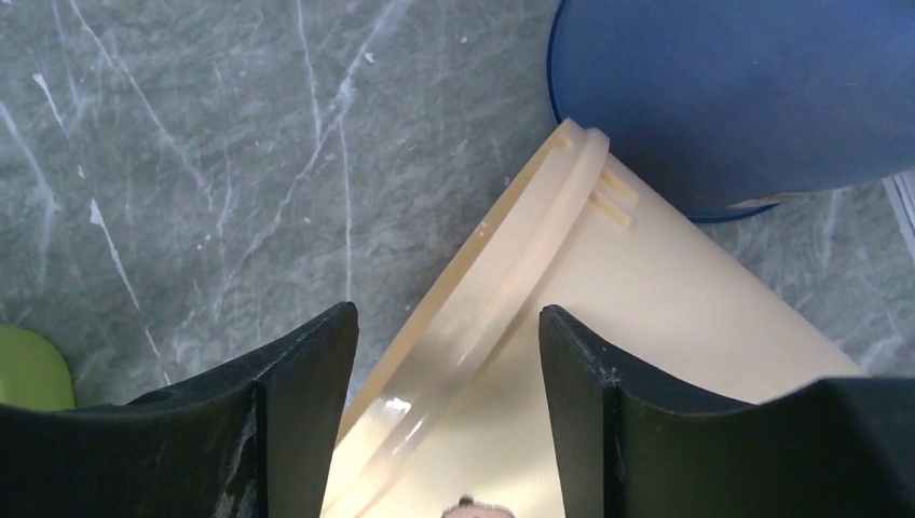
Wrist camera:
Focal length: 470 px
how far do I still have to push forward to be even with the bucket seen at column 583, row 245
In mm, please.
Roughly 32 millimetres.
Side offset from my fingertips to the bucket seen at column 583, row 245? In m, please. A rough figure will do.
Right 0.05 metres.
